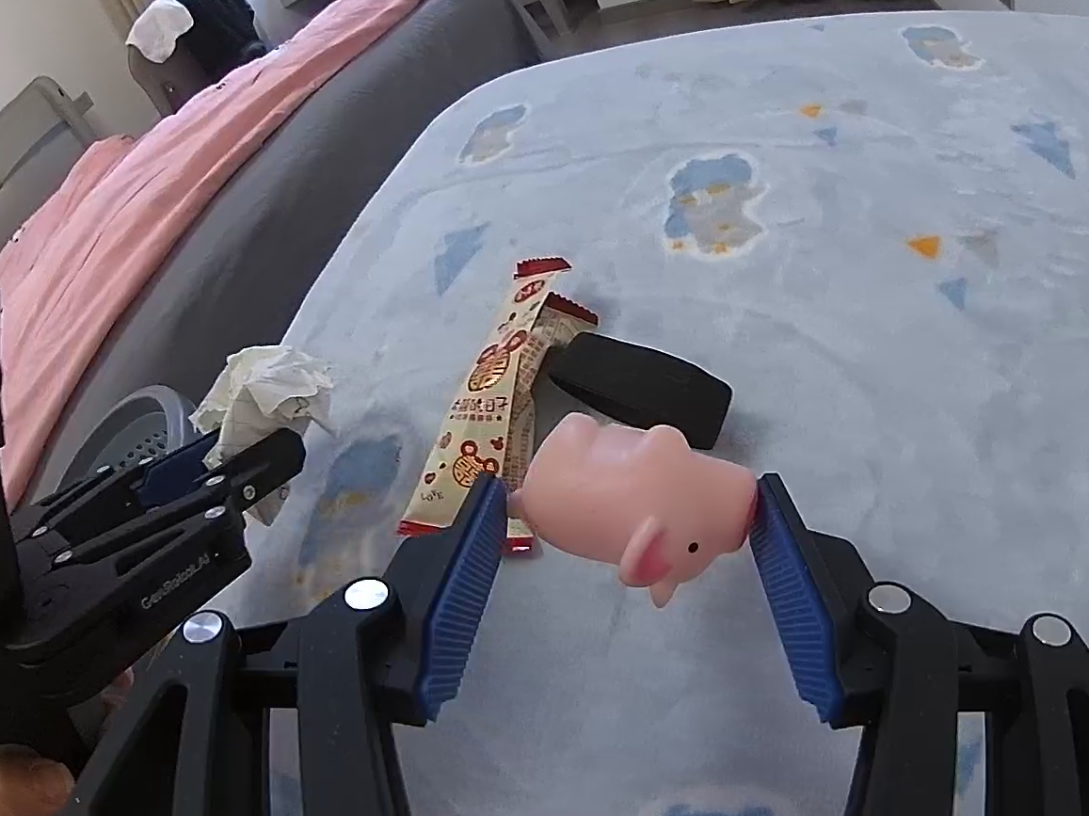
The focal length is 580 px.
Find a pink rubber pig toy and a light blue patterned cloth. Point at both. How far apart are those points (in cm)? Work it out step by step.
Pink rubber pig toy: at (615, 493), depth ≈ 10.2 cm
Light blue patterned cloth: at (1038, 324), depth ≈ 18.4 cm
Difference across the image ≈ 16.5 cm
Depth difference = 18.4 - 10.2 = 8.2 cm
Straight-line distance = √(difference across the image² + depth difference²) = √(16.5² + 8.2²) = 18.4 cm
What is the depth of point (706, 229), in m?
0.271
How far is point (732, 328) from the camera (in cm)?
22.9
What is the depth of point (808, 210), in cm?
26.0
